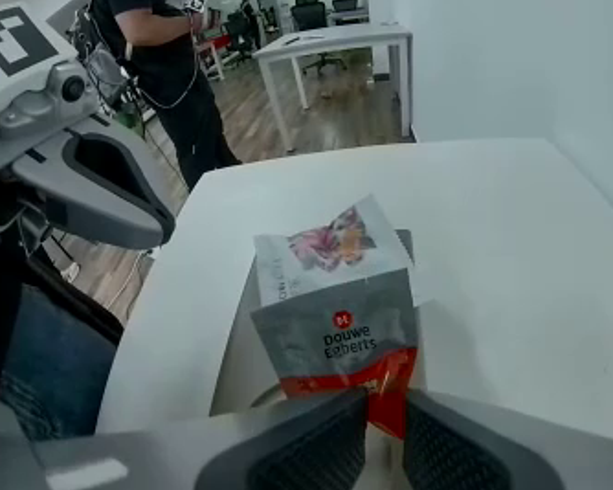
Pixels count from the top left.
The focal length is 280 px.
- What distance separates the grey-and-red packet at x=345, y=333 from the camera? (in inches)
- around 4.4in
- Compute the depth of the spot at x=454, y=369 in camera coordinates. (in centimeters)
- around 17.3cm
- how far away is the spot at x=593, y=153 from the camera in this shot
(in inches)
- around 9.4in
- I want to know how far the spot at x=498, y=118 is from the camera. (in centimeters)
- around 53.0cm
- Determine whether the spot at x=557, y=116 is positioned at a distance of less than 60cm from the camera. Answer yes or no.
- yes
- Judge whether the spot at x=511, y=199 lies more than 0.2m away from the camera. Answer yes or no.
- yes
